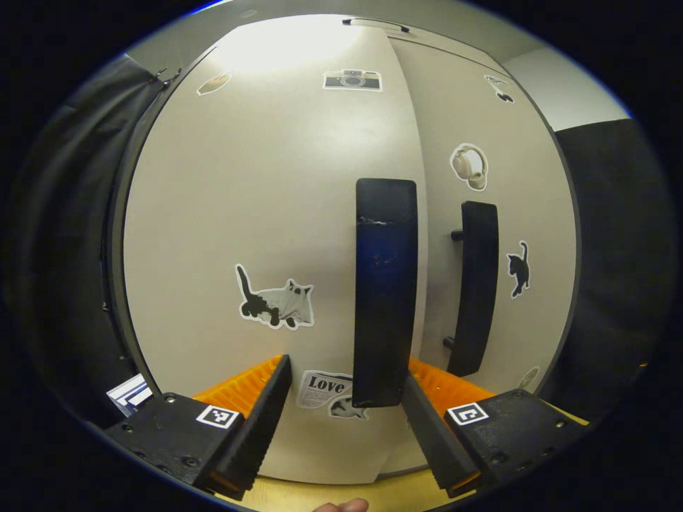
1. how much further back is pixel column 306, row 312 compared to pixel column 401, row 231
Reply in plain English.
1.7 in behind.
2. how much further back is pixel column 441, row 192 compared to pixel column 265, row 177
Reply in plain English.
0.9 in behind.
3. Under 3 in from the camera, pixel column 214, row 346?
no
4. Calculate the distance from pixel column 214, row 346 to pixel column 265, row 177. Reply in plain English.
It's about 5.9 in.
